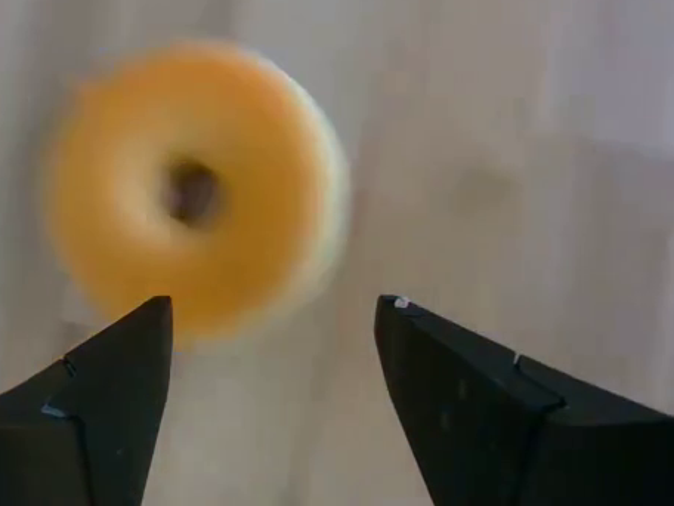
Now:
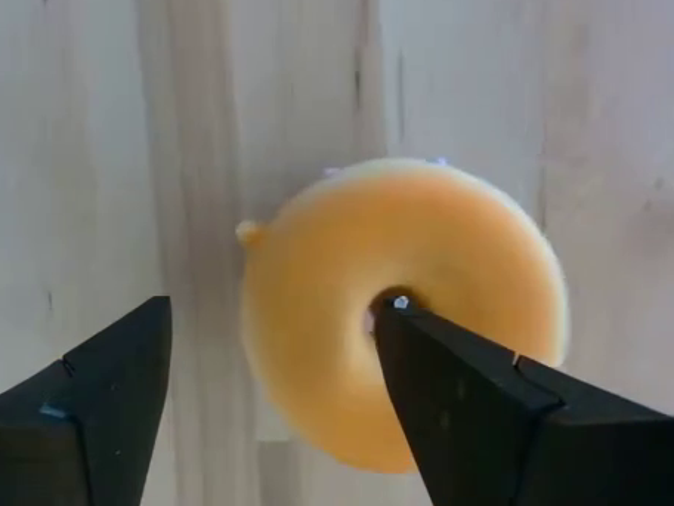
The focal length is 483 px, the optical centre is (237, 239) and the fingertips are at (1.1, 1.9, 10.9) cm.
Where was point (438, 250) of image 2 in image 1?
[228, 129]
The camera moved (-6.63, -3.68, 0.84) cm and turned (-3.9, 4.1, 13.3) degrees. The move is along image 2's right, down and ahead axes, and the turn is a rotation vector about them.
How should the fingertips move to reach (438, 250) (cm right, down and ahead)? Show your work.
In image 1: (228, 129)
Lens distortion: small
With the camera's turn undone = (228, 129) rotated by (3.9, -4.1, -13.3) degrees = (164, 103)
Disparity in x = 164 - 438 = -274 px
Pixels from centre = 164 - 237 = -73 px
Depth = (focal length * move right - pixels from centre * move ahead) / disparity = (483 * (-6.63) - (-73) * 0.84) / (-274) = (-3202.29 - (-61.32)) / (-274) = -3140.97 / (-274) = 11.5 cm
Right of the camera = (x - centre x) * depth / focal length = (438 - 237) * 11.5 / 483 = 4.8 cm
Down from the camera = (y - centre y) * depth / focal length = (250 - 239) * 11.5 / 483 = 0.3 cm
From the fingertips = (right, down, depth) - fingertips = (4.8, 0.3, 11.5) - (1.1, 1.9, 10.9) = (3.7, -1.6, 0.6) cm
Between the fingers? maybe
